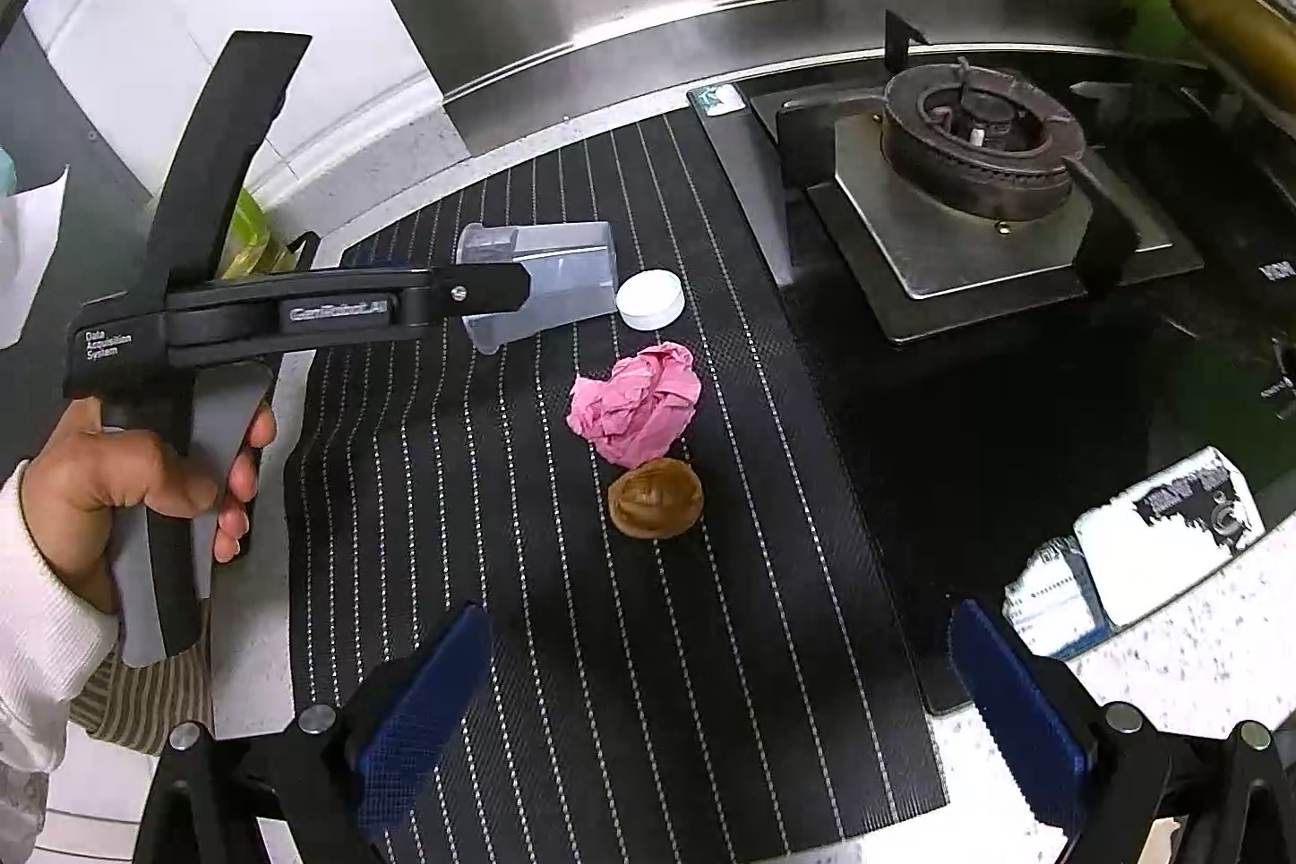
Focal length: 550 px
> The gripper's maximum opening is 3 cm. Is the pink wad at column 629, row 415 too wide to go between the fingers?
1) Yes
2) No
1) Yes
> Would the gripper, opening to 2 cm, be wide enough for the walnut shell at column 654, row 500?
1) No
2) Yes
1) No
